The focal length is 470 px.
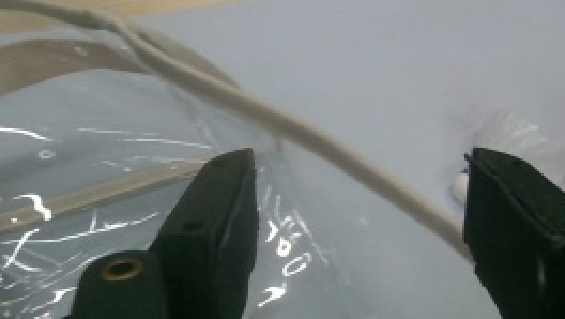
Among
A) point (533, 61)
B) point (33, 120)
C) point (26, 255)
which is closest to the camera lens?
point (26, 255)

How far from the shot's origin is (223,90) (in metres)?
0.162

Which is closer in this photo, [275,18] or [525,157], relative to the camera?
[525,157]

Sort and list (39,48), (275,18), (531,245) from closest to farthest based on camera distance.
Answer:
(531,245) < (39,48) < (275,18)

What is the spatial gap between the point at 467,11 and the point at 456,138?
0.530 ft

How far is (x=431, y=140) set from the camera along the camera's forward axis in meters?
0.400

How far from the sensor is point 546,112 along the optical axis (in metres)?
0.446

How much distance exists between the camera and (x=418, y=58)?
43.7 centimetres

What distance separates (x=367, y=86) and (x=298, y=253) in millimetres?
165

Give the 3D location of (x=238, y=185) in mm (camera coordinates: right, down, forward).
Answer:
(-8, 5, 85)

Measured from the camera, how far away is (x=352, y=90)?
403mm

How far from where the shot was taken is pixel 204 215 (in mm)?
75

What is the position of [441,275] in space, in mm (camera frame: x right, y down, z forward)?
(123, 89, 350)

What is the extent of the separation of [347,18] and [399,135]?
5.01 inches

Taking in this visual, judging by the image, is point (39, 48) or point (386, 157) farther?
point (386, 157)

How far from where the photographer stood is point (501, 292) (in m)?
0.082

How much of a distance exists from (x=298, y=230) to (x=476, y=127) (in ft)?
0.661

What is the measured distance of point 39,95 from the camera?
33.6 cm

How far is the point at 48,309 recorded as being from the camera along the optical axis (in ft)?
0.940

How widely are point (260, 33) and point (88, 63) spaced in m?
0.190

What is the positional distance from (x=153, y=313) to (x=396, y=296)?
11.97 inches

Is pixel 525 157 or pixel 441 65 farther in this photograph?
pixel 441 65

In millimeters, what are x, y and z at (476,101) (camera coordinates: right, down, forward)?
(185, -55, 430)
